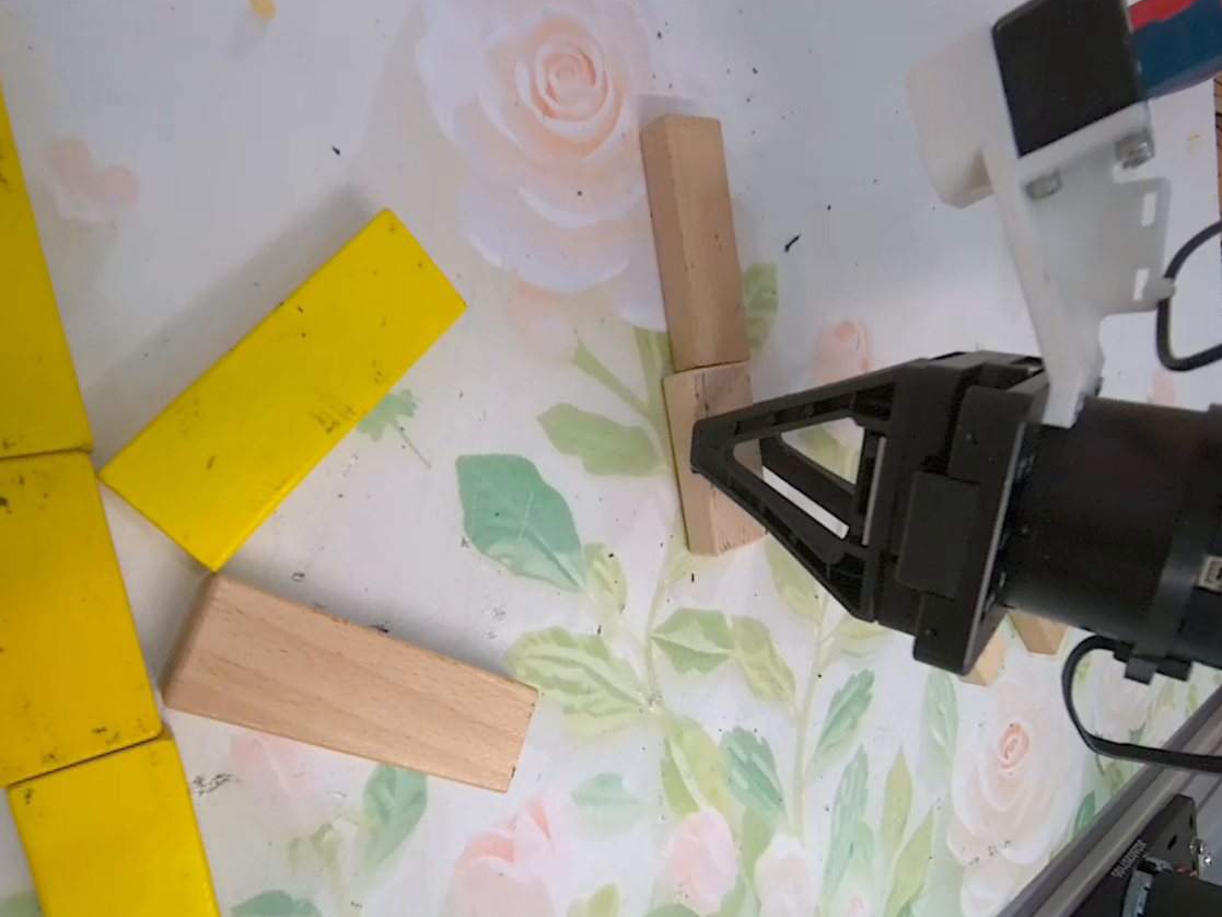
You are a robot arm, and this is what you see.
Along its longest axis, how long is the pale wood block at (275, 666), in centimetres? 8.8 centimetres.
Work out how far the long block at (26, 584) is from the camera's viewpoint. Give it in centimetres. 14.7 centimetres.
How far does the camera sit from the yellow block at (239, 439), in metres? 0.168 metres.
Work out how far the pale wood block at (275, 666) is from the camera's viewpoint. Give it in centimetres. 17.4 centimetres.
